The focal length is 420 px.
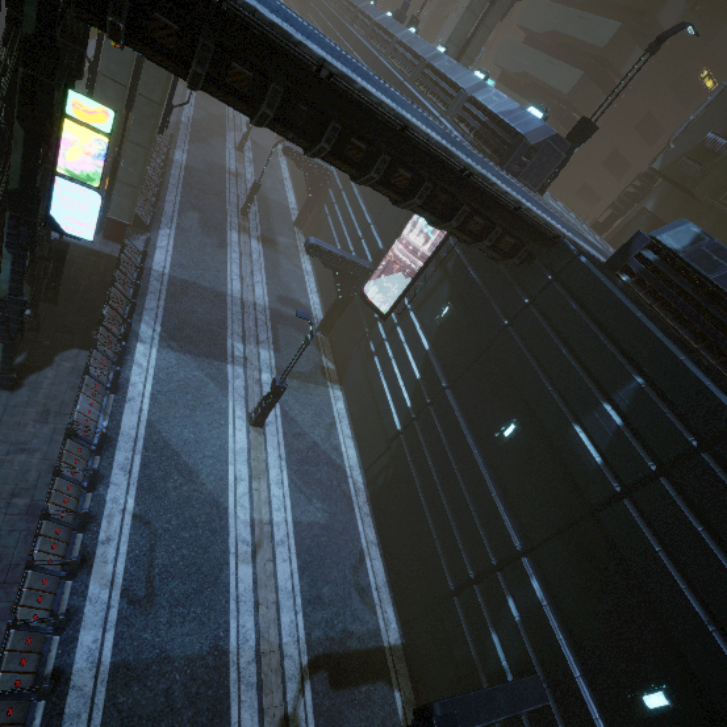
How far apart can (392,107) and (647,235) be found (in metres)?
7.42

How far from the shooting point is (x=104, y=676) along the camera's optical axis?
9.59 meters

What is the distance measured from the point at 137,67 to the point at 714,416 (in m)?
21.0

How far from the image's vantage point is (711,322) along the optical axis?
365 inches

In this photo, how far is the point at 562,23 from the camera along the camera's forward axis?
3115 centimetres

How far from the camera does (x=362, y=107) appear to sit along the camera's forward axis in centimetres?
885

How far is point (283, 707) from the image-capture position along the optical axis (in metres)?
10.9

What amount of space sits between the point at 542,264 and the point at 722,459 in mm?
7131

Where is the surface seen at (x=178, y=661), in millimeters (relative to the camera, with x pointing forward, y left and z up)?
(10457, 4607, -7451)

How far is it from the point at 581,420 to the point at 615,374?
1.40m

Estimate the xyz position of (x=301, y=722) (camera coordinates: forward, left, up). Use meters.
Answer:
(10.89, 1.61, -9.46)

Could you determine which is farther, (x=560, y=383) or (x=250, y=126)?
(x=250, y=126)

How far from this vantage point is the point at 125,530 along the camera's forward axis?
11.9 meters

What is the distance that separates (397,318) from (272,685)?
13812 mm

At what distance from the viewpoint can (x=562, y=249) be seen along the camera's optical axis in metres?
12.3

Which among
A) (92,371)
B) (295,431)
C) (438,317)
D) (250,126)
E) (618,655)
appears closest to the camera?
(618,655)

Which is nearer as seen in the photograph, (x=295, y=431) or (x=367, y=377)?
(x=295, y=431)

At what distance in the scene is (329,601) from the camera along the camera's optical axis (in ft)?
44.4

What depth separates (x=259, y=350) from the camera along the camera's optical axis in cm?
2028

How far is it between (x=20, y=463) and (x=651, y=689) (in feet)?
52.6

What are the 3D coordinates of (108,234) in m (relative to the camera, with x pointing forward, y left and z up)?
(19.62, 11.51, 5.81)

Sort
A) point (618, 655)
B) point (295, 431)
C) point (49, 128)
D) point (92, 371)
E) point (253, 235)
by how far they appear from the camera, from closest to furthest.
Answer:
point (618, 655) → point (49, 128) → point (92, 371) → point (295, 431) → point (253, 235)

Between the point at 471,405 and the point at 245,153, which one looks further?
the point at 245,153
